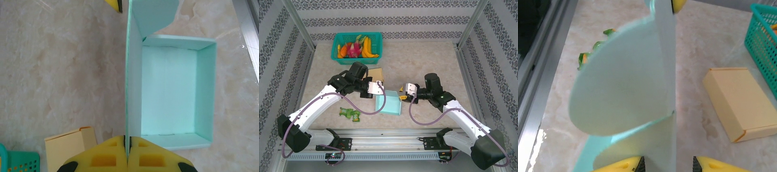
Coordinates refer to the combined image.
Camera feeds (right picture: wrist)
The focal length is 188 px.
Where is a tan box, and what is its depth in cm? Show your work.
Pixel: (745, 103)
Edges: (725, 68), (760, 137)
Size in the image = √((760 - 725)² + (137 - 68)²) = 77 px
True size ≈ 15.6 cm
Distance = focal length · true size / size in the image = 188 · 15.6 / 77 = 38.1 cm
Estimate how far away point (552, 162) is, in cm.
24.6
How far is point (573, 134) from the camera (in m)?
0.28
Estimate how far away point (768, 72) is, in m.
0.46
